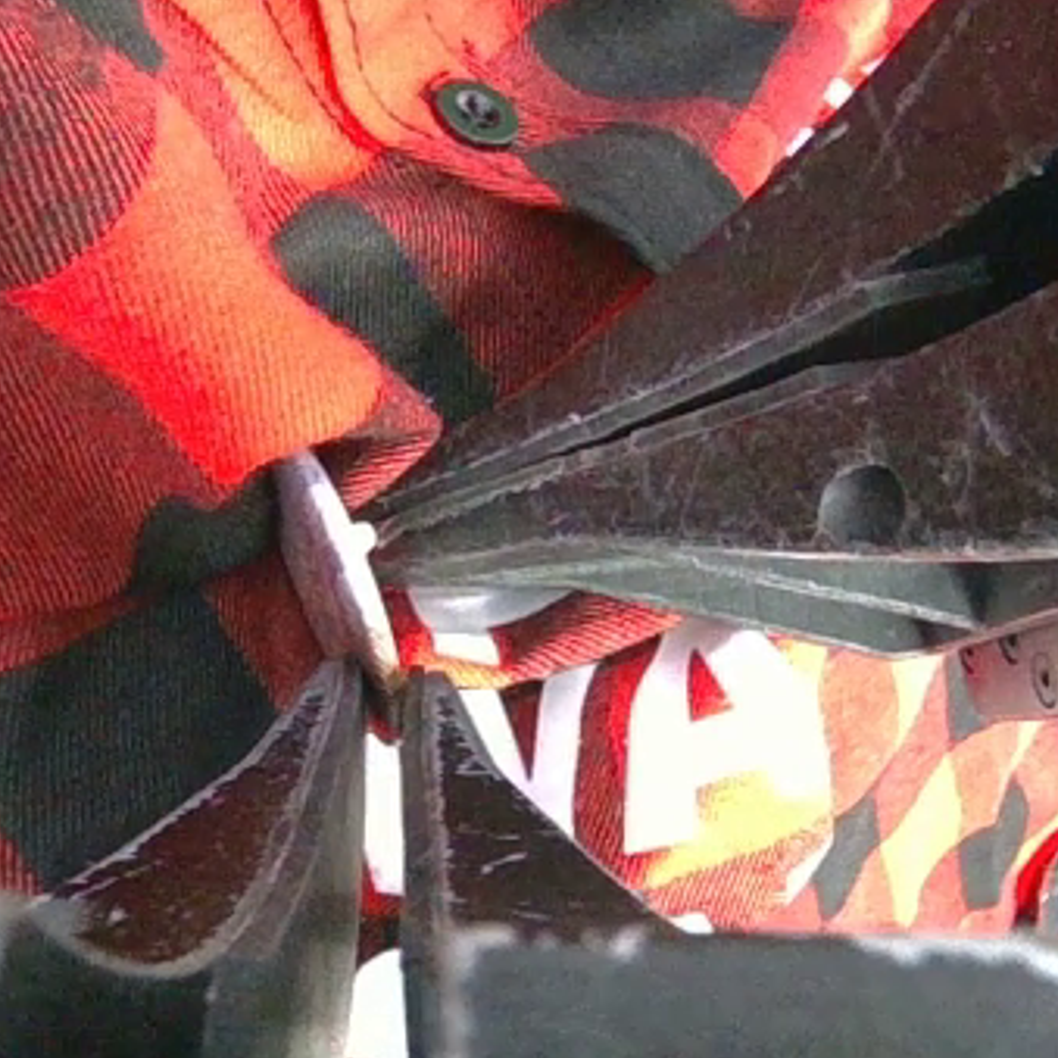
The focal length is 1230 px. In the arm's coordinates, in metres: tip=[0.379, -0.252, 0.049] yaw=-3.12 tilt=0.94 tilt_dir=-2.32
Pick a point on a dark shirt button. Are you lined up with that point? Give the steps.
Dark shirt button: at (472, 110)
Going straight down, the gripper lands at: (294, 652)
Error right in the picture ≈ 0.032 m
Error up in the picture ≈ 0.070 m
Picture right, in the arm's axes = (cos(yaw), sin(yaw)) = (cos(-3.12), sin(-3.12)) = (-1.000, -0.022)
Picture up, in the arm's axes = (-sin(yaw), cos(yaw)) = (0.022, -1.000)
Move = error right × picture right + error up × picture up = 0.032 × (-1.000, -0.022) + 0.070 × (0.022, -1.000) = (-0.030, -0.071) m
New position = tip + move = (0.379, -0.252) + (-0.030, -0.071) = (0.349, -0.323) m
Distance to move = √((-0.030)² + (-0.071)²) = 0.077 m
Lined up (within 0.02 m)? 0.077 ≥ 0.02, so no
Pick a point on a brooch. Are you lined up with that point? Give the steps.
Brooch: at (332, 557)
Going straight down, the gripper lands at: (294, 652)
Error right in the picture ≈ -0.007 m, after correcting for the viewing angle (in raw pixels, the point is right of the landing spot)
Error up in the picture ≈ 0.018 m
Picture right, in the arm's axes = (cos(yaw), sin(yaw)) = (cos(-3.12), sin(-3.12)) = (-1.000, -0.022)
Picture up, in the arm's axes = (-sin(yaw), cos(yaw)) = (0.022, -1.000)
Move = error right × picture right + error up × picture up = -0.007 × (-1.000, -0.022) + 0.018 × (0.022, -1.000) = (0.007, -0.018) m
New position = tip + move = (0.379, -0.252) + (0.007, -0.018) = (0.386, -0.270) m
Distance to move = √(0.007² + (-0.018)²) = 0.019 m
Lined up (within 0.02 m)? 0.019 < 0.02, so yes
